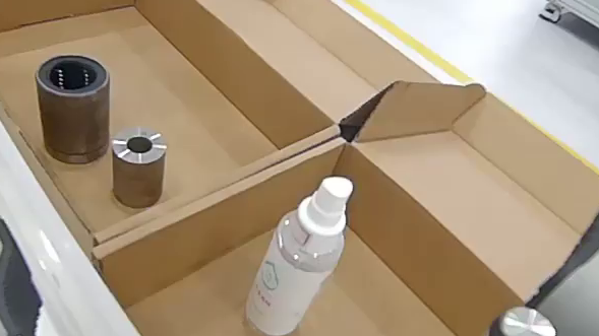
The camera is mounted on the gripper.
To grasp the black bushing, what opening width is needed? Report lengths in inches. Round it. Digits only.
2

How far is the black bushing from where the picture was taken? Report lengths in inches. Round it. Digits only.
14

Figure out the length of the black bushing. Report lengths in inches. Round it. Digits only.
3

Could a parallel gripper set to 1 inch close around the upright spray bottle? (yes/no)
No

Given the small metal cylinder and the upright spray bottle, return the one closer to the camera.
upright spray bottle

